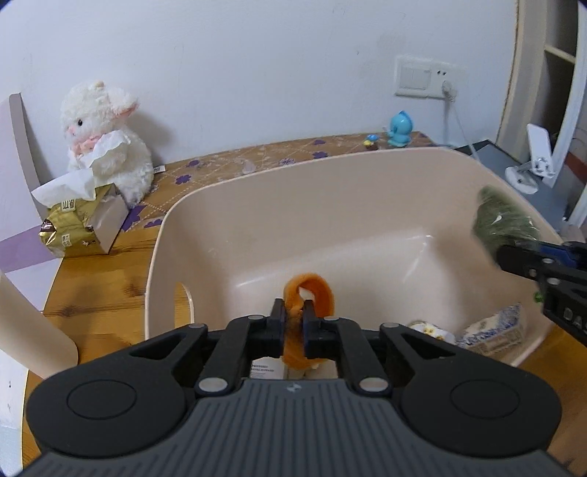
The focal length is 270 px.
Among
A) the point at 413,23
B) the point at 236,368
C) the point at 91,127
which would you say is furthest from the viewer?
the point at 413,23

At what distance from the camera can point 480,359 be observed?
6.0 centimetres

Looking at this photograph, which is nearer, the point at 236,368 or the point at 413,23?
the point at 236,368

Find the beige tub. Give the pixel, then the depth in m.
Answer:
(257, 206), 0.241 m

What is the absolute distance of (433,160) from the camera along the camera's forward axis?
25.3 cm

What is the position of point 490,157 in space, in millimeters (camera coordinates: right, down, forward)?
(499, -207, 539)

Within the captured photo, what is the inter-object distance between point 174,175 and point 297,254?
12.63 inches

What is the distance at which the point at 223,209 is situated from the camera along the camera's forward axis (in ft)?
0.756

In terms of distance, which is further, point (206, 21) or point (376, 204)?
point (206, 21)

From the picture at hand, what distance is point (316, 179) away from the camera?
9.45 inches

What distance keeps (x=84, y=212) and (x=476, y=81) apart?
862 millimetres

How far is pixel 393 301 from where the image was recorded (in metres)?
0.260

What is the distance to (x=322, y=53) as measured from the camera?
0.423 m

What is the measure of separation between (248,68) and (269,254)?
35.7cm

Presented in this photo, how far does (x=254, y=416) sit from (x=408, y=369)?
0.044 m

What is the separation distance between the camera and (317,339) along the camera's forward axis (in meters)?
0.096

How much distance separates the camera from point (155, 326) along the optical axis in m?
0.132

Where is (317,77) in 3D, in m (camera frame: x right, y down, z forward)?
(0.046, -0.308, 0.457)
